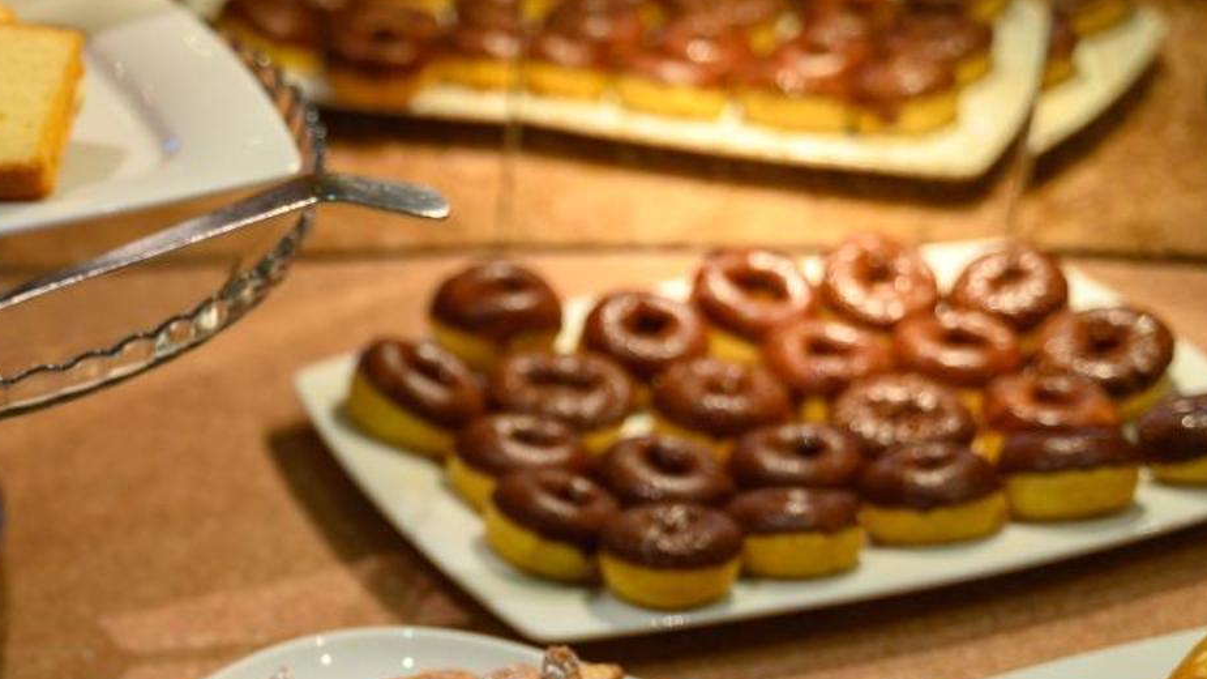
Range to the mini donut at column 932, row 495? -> 121 cm
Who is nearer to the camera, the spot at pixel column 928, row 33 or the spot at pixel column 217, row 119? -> the spot at pixel column 217, row 119
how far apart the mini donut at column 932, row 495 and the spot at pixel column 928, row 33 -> 26 cm
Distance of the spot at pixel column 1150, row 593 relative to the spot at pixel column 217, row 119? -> 34 cm
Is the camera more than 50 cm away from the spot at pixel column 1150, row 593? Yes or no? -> yes
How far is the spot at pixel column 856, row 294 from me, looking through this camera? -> 133 cm
